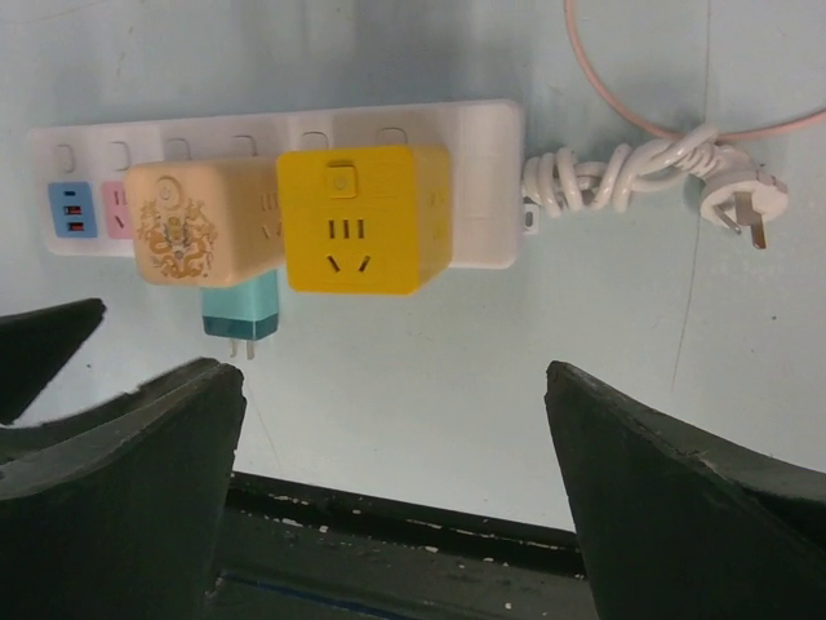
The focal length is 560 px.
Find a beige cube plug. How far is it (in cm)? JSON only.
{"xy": [203, 203], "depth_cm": 24.2}
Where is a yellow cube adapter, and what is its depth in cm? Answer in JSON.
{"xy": [365, 196], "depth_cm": 21.9}
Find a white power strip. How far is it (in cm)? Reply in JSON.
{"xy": [84, 155], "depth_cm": 32.8}
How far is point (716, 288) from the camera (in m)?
0.27
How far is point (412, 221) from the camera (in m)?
0.22
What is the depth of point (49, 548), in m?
0.07
